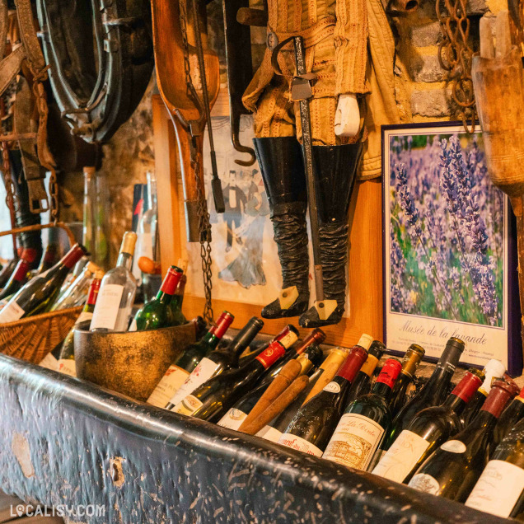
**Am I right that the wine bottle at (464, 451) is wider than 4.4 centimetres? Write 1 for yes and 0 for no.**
1

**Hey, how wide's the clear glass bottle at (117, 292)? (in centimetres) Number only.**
7.9

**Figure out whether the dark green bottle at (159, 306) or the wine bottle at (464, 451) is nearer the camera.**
wine bottle

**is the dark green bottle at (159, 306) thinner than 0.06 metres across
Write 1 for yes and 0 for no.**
0

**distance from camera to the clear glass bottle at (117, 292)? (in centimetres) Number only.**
223.2

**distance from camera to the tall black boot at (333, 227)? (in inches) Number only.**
80.8

